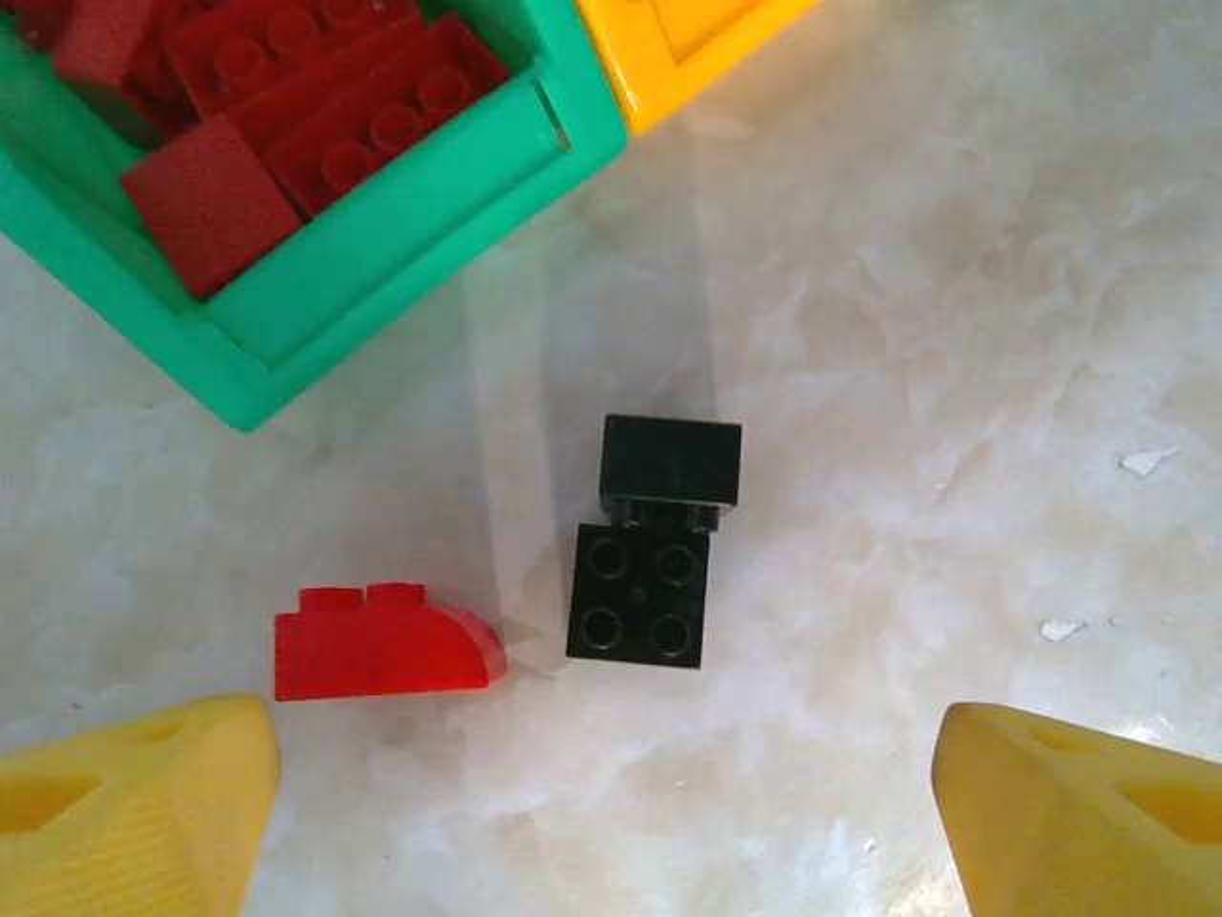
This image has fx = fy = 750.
Query: Would you mind estimating how wide the red brick at pixel (384,648) is? I need it in cm.
Result: The estimated width of the red brick at pixel (384,648) is 2.5 centimeters.
Query: Longest side of the red brick at pixel (384,648) — how long? I need it in cm.
Result: In the real world, the longest dimension of the red brick at pixel (384,648) is about 5.0 centimeters.
Query: What is the direct line distance between the black brick at pixel (640,598) and the red brick at pixel (384,648)? I need it in cm.
Result: The vector from the black brick at pixel (640,598) to the red brick at pixel (384,648) has a length of 5.9 centimeters.
Query: Work out how far the red brick at pixel (384,648) is from the camera's viewpoint. I need it in cm.
Result: The estimated depth of the red brick at pixel (384,648) from the camera is 16.5 centimeters.
Query: Work out how far the black brick at pixel (640,598) is from the camera's viewpoint. I need it in cm.
Result: The distance from the camera to the black brick at pixel (640,598) is 17.6 centimeters.
